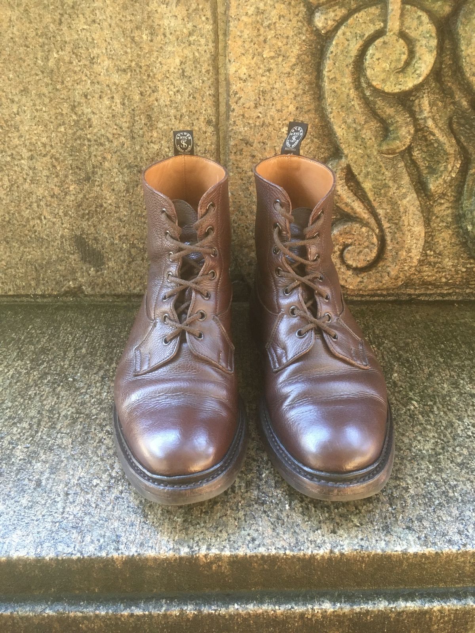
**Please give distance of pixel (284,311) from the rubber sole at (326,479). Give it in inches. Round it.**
7

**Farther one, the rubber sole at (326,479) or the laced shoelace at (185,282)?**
laced shoelace

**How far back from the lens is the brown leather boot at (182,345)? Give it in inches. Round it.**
21

